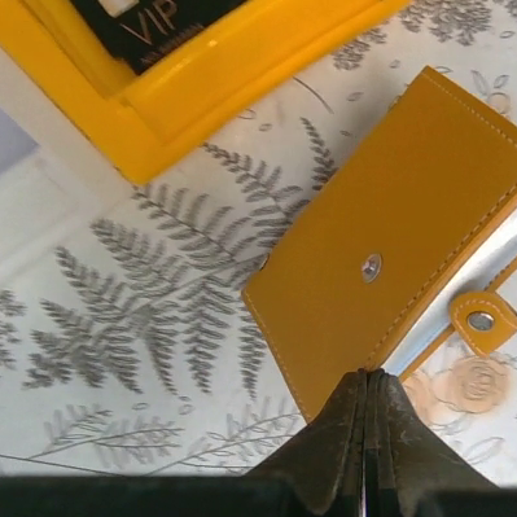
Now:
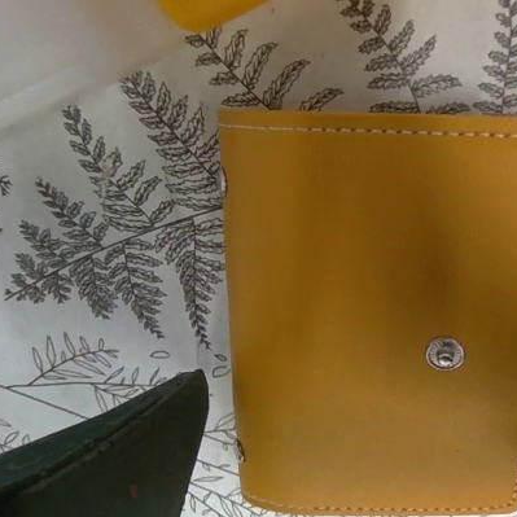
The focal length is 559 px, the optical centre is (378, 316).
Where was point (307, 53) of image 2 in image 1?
[206, 190]
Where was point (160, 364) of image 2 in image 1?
[141, 414]
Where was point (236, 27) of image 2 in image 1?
[159, 183]
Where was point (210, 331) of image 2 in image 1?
[174, 380]
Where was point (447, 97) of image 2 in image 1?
[296, 198]
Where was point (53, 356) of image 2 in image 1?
[61, 426]
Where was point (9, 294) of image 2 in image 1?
[26, 385]
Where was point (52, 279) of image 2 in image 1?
[57, 367]
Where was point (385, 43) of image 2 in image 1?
[251, 175]
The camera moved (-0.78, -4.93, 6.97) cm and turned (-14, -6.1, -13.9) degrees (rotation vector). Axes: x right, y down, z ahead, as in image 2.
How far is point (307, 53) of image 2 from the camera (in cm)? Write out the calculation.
Match in image 1: (206, 190)
Lens distortion: small
Without the rotation = (206, 190) rotated by (14, 6.1, 13.9) degrees = (310, 7)
Disparity in y = 7 - 53 = -46 px
Pixels from centre = 7 - 316 = -309 px
Depth = (focal length * move down - pixels from centre * move ahead) / disparity = (559 * (-4.93) - (-309) * 6.97) / (-46) = (-2755.87 - (-2153.73)) / (-46) = -602.14 / (-46) = 13.1 cm
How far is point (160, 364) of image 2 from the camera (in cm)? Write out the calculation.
Match in image 1: (141, 414)
Lens distortion: small
Without the rotation = (141, 414) rotated by (14, 6.1, 13.9) degrees = (209, 226)
Disparity in y = 226 - 364 = -138 px
Pixels from centre = 226 - 316 = -90 px
Depth = (focal length * move down - pixels from centre * move ahead) / disparity = (559 * (-4.93) - (-90) * 6.97) / (-138) = (-2755.87 - (-627.3)) / (-138) = -2128.57 / (-138) = 15.4 cm
